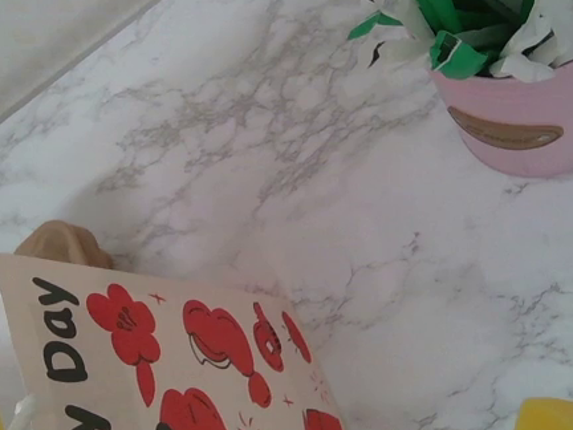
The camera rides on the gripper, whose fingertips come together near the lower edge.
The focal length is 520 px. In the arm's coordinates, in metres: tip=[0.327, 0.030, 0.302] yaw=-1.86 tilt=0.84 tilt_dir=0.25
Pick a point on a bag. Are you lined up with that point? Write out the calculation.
Bag: at (189, 418)
Spot straight below the gripper: (483, 378)
Offset right in the picture ≈ -0.097 m
Offset up in the picture ≈ -0.014 m
Picture right, in the arm's axes = (cos(yaw), sin(yaw)) = (cos(-1.86), sin(-1.86)) = (-0.285, -0.958)
Picture up, in the arm's axes = (-sin(yaw), cos(yaw)) = (0.958, -0.285)
Move = offset right * picture right + offset up * picture up = -0.097 * (-0.285, -0.958) + (-0.014) * (0.958, -0.285) = (0.014, 0.097) m
Target = tip + move = (0.327, 0.030) + (0.014, 0.097) = (0.341, 0.127) m
Length of the move = sqrt(0.014^2 + 0.097^2) = 0.098 m
Lined up (within 0.02 m)? 0.098 >= 0.02, so no
